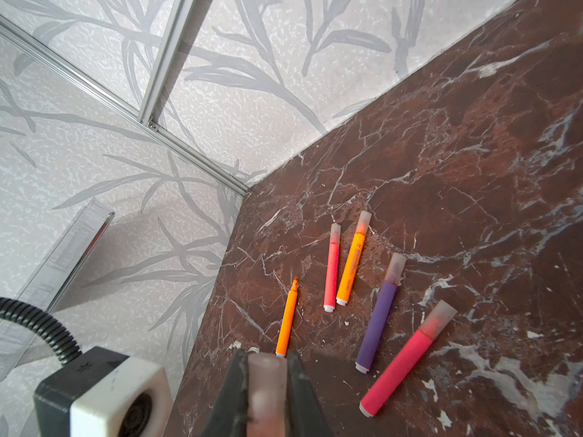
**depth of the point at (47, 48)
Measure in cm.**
58.8 centimeters

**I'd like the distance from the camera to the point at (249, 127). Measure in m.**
0.698 meters

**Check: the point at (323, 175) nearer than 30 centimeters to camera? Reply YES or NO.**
NO

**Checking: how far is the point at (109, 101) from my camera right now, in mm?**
669 millimeters

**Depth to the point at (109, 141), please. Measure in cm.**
66.3 centimeters

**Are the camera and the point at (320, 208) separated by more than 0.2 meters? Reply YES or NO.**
YES

